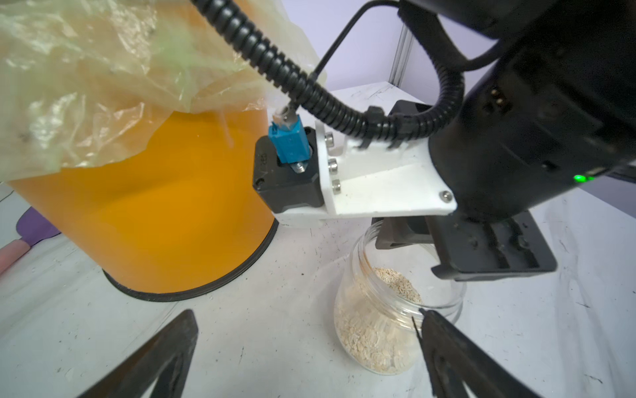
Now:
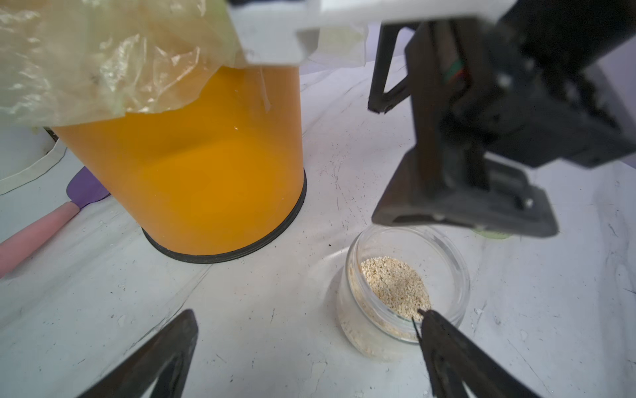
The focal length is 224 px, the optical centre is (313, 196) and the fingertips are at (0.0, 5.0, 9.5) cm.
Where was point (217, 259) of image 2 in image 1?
[183, 296]
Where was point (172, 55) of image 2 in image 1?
[115, 110]
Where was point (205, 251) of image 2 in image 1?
[170, 289]
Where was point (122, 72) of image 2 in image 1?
[56, 129]
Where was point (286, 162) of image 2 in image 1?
[254, 193]
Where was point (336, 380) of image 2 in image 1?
out of view
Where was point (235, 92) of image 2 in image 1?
[194, 133]
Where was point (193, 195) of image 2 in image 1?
[153, 234]
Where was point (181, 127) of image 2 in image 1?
[135, 169]
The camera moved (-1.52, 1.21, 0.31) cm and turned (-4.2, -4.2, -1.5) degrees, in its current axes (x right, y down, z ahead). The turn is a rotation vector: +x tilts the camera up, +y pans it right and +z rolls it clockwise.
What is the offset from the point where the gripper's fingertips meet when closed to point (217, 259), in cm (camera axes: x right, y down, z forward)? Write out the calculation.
Match in image 1: (183, 296)
Lens distortion: small
Corrected for the turn = (183, 296) rotated by (4.2, 4.2, 1.5) degrees = (205, 271)
Disparity in x = 205 - 217 = -12 px
Pixels from centre = 205 - 313 = -108 px
Depth = (focal length * move right - pixels from centre * move ahead) / disparity = (224 * (-1.52) - (-108) * 0.31) / (-12) = (-340.48 - (-33.48)) / (-12) = -307 / (-12) = 25.6 cm
Right of the camera ≈ -10.9 cm
Down from the camera ≈ 6.8 cm
From the fingertips = (right, down, depth) - fingertips = (-10.9, 6.8, 25.6) - (0.0, 5.0, 9.5) = (-10.9, 1.8, 16.1) cm
Is that point where the fingertips would close? no
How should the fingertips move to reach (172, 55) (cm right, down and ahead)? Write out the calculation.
Match in image 1: (115, 110)
Lens distortion: small, but non-square pixels can throw off triangulation
Depth ≈ 9.1 cm
Right of the camera ≈ -5.7 cm
Down from the camera ≈ -5.4 cm
From the fingertips = (right, down, depth) - fingertips = (-5.7, -5.4, 9.1) - (0.0, 5.0, 9.5) = (-5.7, -10.4, -0.4) cm
Is that point where the fingertips would close? no
